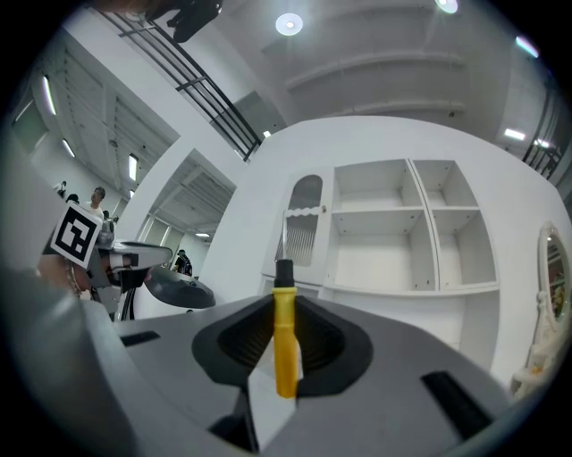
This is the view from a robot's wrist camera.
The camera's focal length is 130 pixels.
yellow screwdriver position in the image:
column 285, row 344
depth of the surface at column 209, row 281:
1.18 metres
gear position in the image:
not visible
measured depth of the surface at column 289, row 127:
2.16 metres
